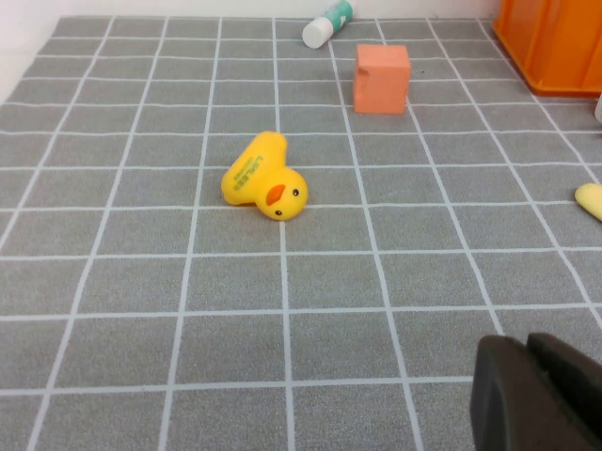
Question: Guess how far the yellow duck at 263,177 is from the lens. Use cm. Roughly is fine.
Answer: 30 centimeters

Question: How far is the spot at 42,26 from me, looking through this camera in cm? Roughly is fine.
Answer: 56 centimeters

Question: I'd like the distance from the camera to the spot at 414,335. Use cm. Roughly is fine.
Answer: 26 centimeters

